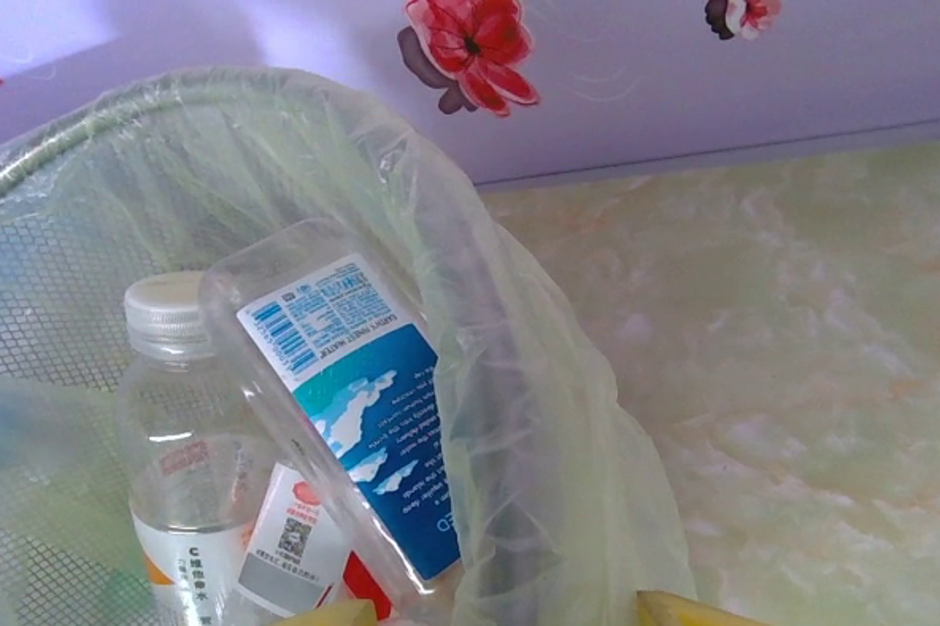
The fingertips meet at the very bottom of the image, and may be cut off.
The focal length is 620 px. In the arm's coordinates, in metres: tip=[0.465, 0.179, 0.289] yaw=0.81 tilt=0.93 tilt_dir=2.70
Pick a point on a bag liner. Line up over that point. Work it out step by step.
Bag liner: pixel (534, 526)
Where the gripper would land: (501, 624)
Offset right in the image: about 0.011 m
Offset up in the image: about 0.012 m
Image right, in the arm's axes = (cos(yaw), sin(yaw)) = (cos(0.81), sin(0.81)) = (0.689, 0.724)
Image up, in the arm's axes = (-sin(yaw), cos(yaw)) = (-0.724, 0.689)
Move = offset right * image right + offset up * image up = 0.011 * (0.689, 0.724) + 0.012 * (-0.724, 0.689) = (-0.001, 0.016) m
Goal = tip + move = (0.465, 0.179) + (-0.001, 0.016) = (0.464, 0.195) m
Distance to move = sqrt((-0.001)^2 + 0.016^2) = 0.016 m
Already lined up (within 0.02 m)? 0.016 < 0.02, so yes
